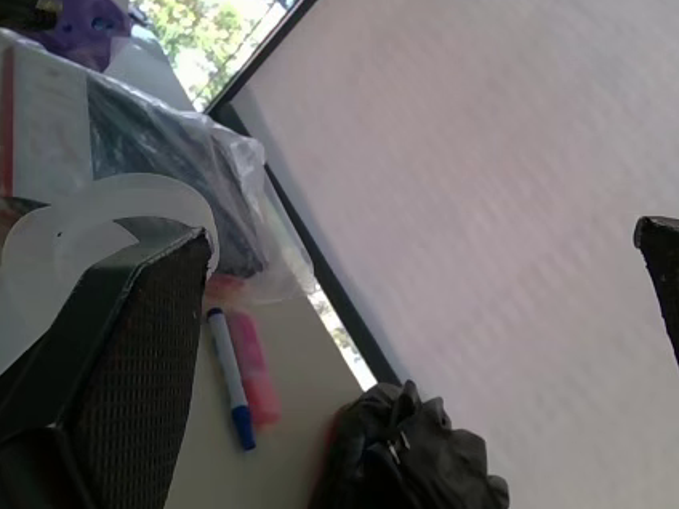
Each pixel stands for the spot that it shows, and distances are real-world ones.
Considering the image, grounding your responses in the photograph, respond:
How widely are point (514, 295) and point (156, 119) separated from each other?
0.478 metres

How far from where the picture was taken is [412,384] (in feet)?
1.929

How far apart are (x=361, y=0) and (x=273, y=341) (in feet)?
1.775

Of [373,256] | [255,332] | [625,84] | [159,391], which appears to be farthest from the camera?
[373,256]

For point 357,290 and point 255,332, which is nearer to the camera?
point 255,332

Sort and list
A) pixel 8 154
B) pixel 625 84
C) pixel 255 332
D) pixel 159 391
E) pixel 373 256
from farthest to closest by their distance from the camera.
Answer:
pixel 373 256
pixel 625 84
pixel 255 332
pixel 8 154
pixel 159 391

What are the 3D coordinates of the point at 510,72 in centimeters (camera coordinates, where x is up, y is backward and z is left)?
(23.0, -77.6, -21.6)

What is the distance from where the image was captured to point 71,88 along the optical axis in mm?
489

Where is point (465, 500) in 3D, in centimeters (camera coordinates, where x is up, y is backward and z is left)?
(-20.0, -51.7, -10.3)

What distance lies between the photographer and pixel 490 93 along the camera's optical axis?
79.2 centimetres

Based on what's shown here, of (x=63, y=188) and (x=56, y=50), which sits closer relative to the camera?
(x=63, y=188)

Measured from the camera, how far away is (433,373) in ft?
2.807

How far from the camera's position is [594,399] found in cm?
72.4

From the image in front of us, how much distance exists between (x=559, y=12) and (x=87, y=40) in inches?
21.31

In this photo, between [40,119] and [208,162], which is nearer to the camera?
[40,119]

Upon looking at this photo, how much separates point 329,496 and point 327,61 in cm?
65.4

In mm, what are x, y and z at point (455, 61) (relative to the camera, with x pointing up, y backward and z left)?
(257, -817, -155)

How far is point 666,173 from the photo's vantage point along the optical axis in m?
0.683

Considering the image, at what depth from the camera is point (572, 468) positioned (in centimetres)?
73.4

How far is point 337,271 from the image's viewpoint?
3.049 feet

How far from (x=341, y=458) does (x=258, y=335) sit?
0.504 feet

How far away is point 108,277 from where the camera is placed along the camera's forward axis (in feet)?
0.259

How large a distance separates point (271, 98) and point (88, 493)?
38.37 inches
